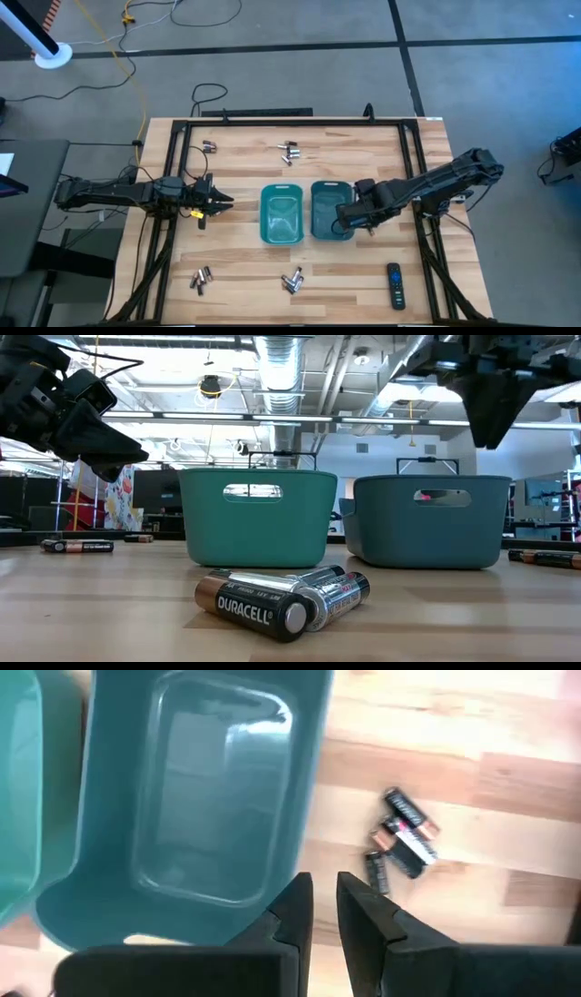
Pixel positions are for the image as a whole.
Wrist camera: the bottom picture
sideways move needed to align with the blue-grey bin at <218, 806> in mm? Roughly is fine. Count left as positive. Answer: 68
Along the gripper's forward direction, how far do the fingertips have left to the blue-grey bin at <218, 806> in mm? Roughly is fine. Answer: 126
